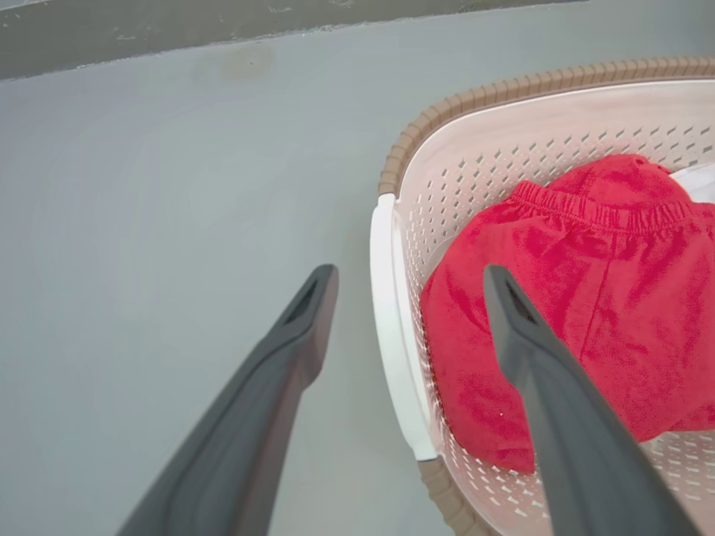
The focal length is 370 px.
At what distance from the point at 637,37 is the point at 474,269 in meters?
0.360

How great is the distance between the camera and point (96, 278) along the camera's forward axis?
345mm

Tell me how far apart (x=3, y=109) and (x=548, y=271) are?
588 millimetres

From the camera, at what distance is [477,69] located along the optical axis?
1.180ft

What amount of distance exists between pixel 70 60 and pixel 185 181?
0.244 metres

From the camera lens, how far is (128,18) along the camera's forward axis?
40.0cm

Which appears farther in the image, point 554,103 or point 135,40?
point 135,40

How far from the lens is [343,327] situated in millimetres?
301

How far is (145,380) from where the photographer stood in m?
0.311

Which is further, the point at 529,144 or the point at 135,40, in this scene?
the point at 135,40

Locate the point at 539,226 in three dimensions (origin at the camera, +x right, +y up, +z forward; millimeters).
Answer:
(117, 27, 222)

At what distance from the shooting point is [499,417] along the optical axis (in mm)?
219

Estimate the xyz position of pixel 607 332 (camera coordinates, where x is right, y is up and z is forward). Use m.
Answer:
(0.149, -0.039, 0.202)

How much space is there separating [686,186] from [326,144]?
301 millimetres

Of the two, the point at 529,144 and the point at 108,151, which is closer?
the point at 529,144

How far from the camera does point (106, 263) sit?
0.348m

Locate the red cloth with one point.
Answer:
[614, 313]

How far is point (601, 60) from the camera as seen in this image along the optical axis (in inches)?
13.55
